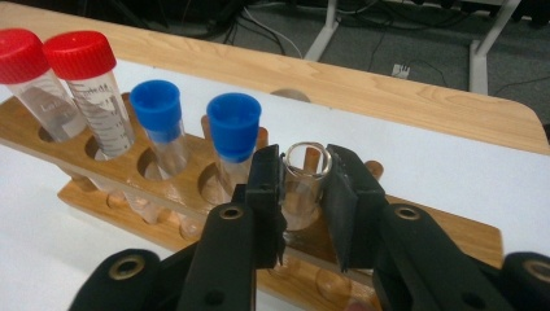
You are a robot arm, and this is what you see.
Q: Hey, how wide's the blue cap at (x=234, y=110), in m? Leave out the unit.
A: 0.014
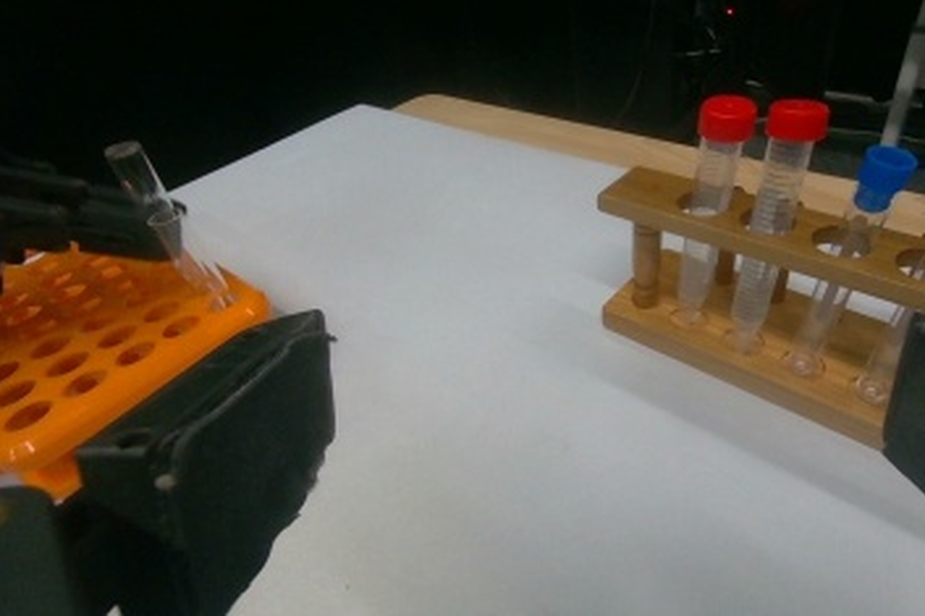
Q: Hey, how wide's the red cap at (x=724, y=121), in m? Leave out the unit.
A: 0.019
